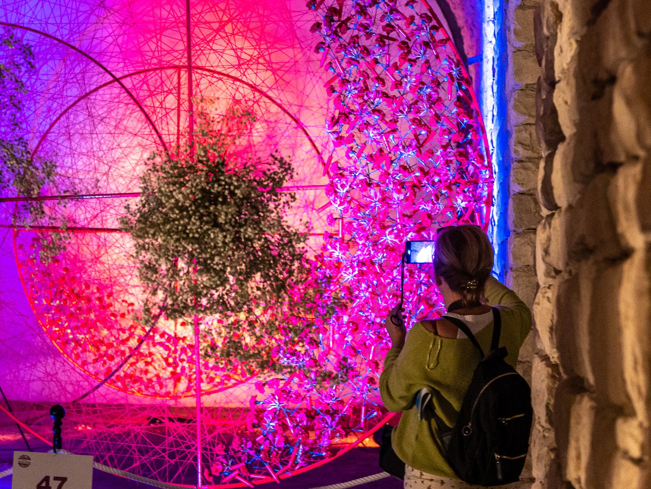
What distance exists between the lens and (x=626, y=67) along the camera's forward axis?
173cm

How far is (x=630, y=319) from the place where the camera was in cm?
169

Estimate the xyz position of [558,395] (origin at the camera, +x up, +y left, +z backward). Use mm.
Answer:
(-336, -508, -2370)

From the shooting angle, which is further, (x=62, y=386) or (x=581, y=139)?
(x=62, y=386)

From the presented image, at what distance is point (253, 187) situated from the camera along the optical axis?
4635mm

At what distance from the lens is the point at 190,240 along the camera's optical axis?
14.8 ft

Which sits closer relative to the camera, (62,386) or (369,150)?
(369,150)

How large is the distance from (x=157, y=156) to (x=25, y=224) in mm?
1169

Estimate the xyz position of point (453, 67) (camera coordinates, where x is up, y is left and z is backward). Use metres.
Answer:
(0.88, -0.63, -5.37)

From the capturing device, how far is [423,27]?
5.64 meters

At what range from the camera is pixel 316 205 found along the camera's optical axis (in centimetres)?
734

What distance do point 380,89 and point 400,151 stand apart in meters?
0.46

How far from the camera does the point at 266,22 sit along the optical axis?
7.70 metres

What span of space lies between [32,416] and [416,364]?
6.81 m

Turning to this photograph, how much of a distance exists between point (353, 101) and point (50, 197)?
69.5 inches

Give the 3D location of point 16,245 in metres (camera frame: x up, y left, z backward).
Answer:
(0.00, 1.93, -6.31)

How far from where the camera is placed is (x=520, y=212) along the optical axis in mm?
3814

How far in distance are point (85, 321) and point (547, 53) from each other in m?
4.56

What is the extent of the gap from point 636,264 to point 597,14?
63cm

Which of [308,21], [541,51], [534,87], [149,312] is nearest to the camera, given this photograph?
[541,51]

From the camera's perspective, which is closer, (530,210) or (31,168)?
(530,210)

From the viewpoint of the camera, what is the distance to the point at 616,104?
180cm

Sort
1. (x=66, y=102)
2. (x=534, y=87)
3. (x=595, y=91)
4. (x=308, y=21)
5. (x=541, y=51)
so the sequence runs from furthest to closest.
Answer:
(x=308, y=21) > (x=66, y=102) > (x=534, y=87) > (x=541, y=51) > (x=595, y=91)
